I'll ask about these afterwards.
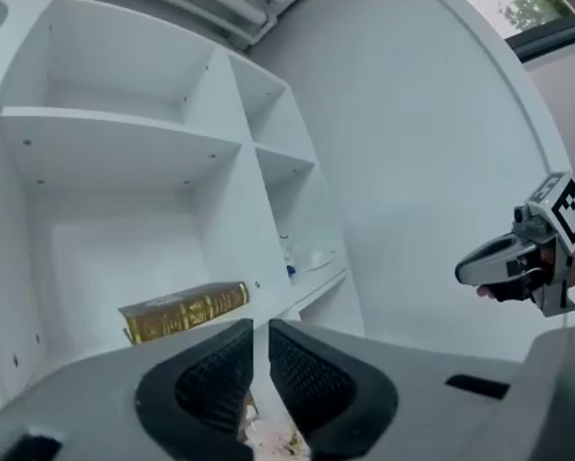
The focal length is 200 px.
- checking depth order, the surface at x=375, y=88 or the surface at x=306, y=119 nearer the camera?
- the surface at x=375, y=88
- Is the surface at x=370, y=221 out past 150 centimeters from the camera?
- no
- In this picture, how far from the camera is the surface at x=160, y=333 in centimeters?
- 24 centimeters
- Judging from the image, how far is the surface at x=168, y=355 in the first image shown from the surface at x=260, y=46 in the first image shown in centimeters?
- 165 centimeters
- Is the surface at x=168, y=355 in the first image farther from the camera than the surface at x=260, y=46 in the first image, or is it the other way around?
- the surface at x=260, y=46 in the first image
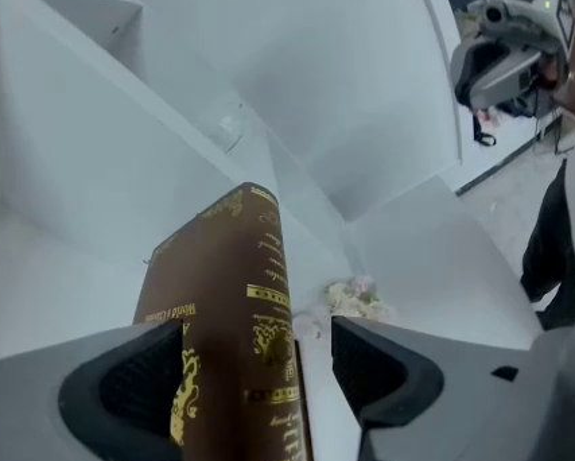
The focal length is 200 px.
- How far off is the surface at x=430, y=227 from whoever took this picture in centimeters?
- 57 centimeters
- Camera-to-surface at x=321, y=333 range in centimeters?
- 43 centimeters
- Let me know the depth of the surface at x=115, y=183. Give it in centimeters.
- 14 centimeters
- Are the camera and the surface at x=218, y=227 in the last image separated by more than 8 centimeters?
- yes
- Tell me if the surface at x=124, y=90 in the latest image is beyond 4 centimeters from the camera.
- yes
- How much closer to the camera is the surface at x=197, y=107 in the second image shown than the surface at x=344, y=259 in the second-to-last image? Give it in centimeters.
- 25 centimeters
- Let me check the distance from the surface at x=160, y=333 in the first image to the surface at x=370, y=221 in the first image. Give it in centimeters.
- 83 centimeters
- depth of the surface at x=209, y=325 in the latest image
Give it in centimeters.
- 8 centimeters
